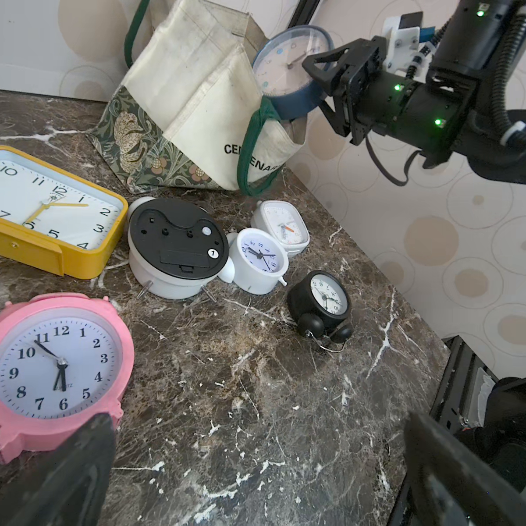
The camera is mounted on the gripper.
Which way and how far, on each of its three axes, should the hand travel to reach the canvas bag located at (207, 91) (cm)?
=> left by 6.8, up by 10.1, forward by 37.0
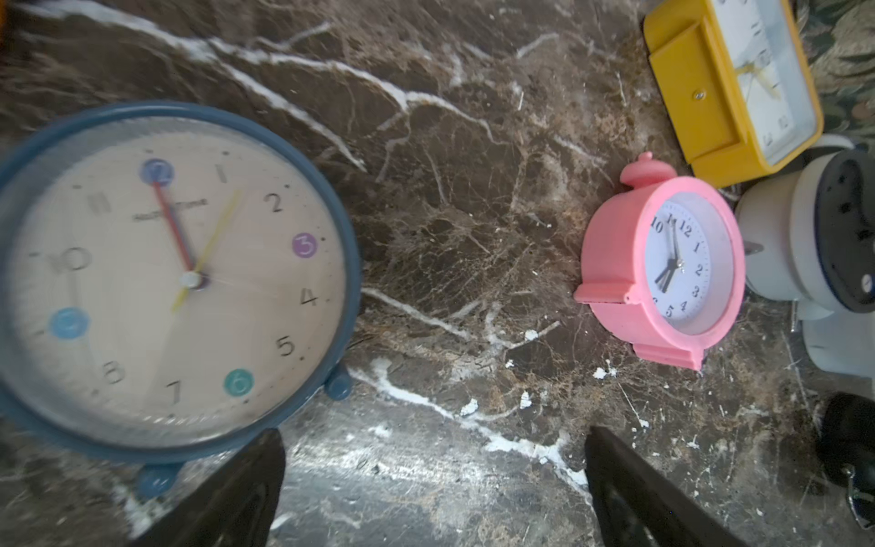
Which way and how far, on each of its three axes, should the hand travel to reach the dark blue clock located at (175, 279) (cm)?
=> left by 9.9, up by 3.3, forward by 4.1
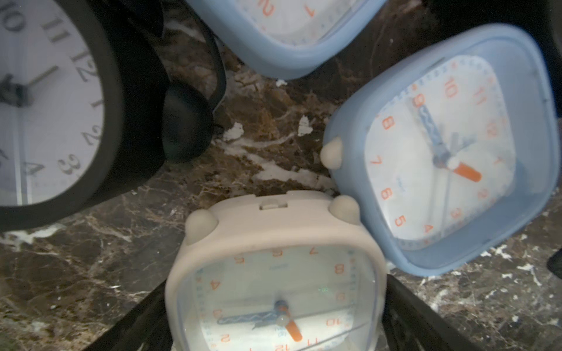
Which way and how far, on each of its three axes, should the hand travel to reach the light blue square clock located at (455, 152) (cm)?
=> right by 8.4, up by 5.5, forward by 2.5
